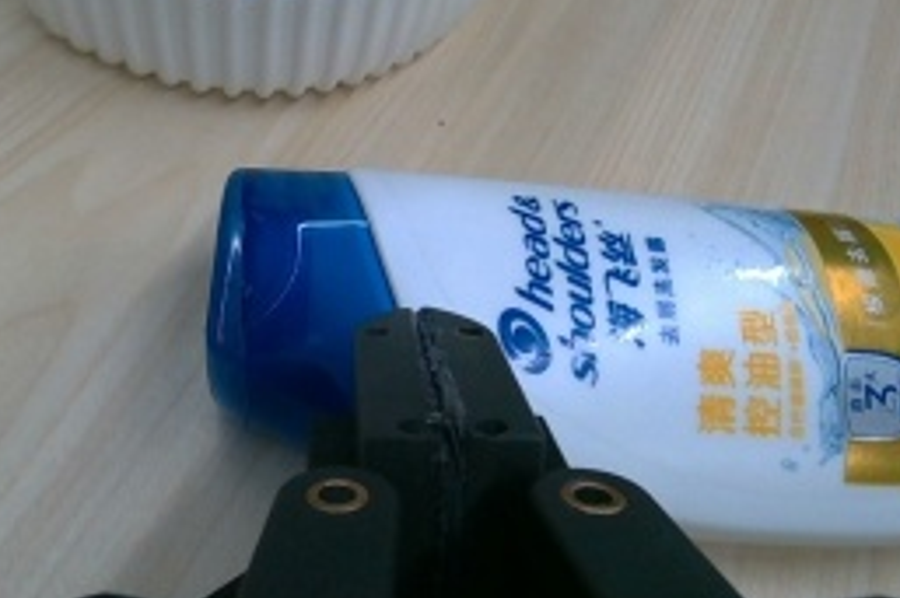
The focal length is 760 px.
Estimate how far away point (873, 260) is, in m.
0.126
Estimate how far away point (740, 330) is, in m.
0.119
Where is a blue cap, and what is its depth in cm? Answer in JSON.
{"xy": [302, 285], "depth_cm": 9.9}
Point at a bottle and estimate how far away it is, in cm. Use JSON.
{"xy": [817, 368], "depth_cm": 11.9}
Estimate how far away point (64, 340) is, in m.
0.143
